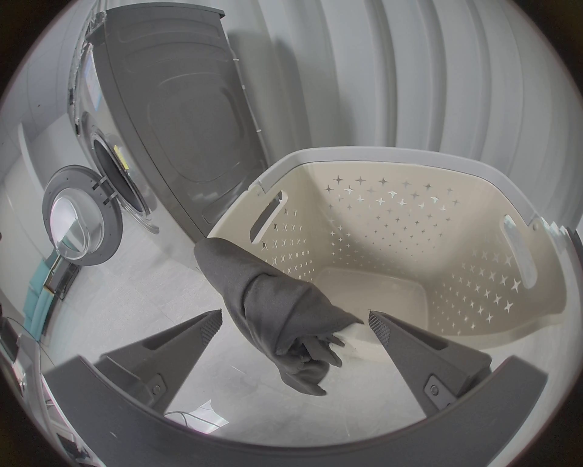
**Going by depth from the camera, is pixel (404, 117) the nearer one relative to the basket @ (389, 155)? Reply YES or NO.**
NO

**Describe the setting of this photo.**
It looks like a laundry area with a pale floor and a light curtain or ridged wall behind.

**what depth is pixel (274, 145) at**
approximately 63.1 cm

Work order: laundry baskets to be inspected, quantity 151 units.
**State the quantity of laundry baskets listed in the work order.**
151 units

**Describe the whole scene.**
A dark grey cloth hangs over the edge of an otherwise empty-looking beige laundry basket with star-shaped holes. A grey front-loading machine stands at the upper left with its round door open. Two dark gripper fingers reach in from the bottom of the view.

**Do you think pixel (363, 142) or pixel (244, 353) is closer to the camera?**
pixel (244, 353)

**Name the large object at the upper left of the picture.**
It is a grey front-loading washer or dryer with its round door open.

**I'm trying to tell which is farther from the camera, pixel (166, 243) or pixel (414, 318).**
pixel (166, 243)

